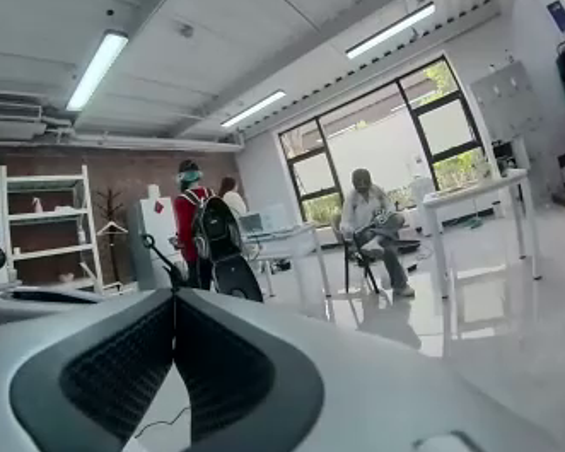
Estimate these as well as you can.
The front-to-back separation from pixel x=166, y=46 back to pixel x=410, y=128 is 7.9 ft.
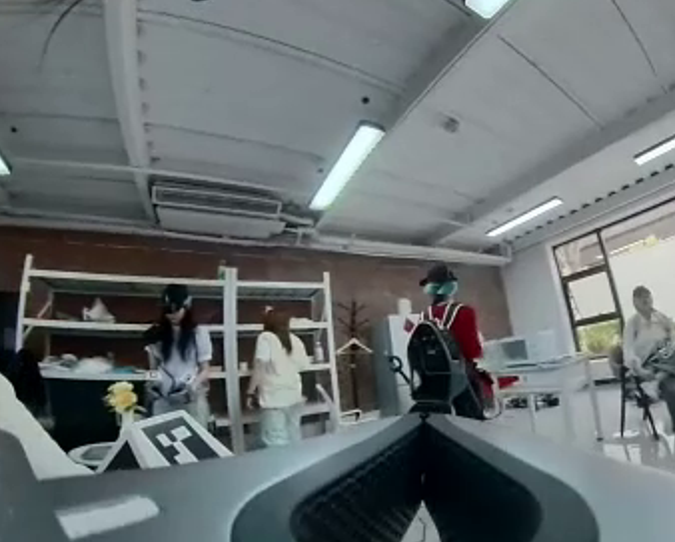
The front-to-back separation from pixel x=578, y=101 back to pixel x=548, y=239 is 8.0 ft.
